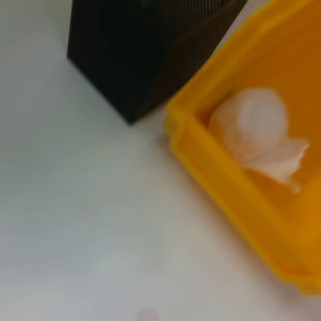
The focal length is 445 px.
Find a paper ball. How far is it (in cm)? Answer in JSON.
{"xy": [258, 133], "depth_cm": 27.0}
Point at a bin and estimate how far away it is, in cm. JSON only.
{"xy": [232, 200], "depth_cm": 25.9}
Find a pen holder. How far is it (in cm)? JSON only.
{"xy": [144, 44], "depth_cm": 24.0}
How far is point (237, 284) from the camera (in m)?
0.289
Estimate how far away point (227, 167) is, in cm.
24.6
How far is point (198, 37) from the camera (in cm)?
24.1
